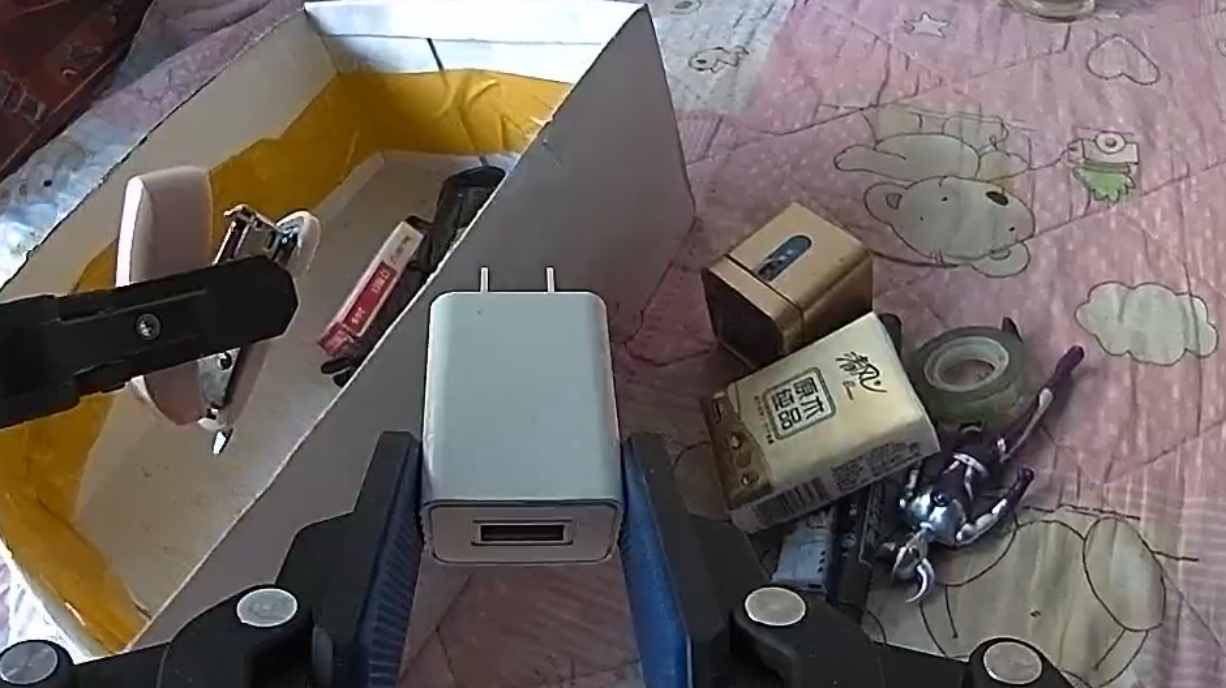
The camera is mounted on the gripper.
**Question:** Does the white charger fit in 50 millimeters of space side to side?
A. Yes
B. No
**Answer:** A

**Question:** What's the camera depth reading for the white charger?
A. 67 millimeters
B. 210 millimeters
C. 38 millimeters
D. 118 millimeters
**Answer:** D

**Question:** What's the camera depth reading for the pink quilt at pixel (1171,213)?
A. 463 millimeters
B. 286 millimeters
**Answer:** B

